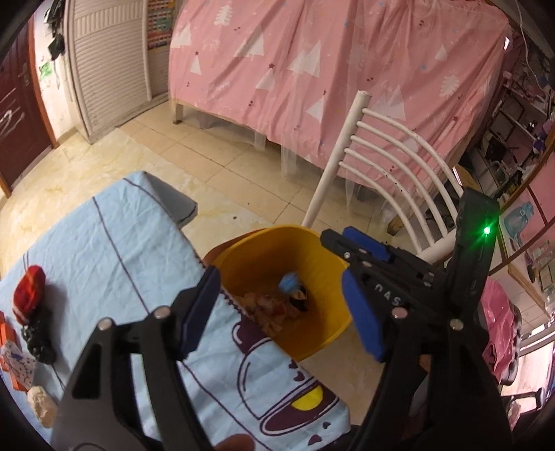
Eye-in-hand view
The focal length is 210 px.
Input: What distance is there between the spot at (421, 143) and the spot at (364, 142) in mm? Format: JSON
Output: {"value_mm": 129}
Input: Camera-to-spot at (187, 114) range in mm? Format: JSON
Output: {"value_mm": 1698}
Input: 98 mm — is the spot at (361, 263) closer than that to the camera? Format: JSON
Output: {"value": false}
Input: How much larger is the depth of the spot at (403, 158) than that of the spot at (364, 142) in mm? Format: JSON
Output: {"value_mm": 559}
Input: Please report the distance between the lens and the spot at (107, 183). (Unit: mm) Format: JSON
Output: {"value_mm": 1121}
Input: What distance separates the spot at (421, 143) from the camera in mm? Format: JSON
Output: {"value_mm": 330}
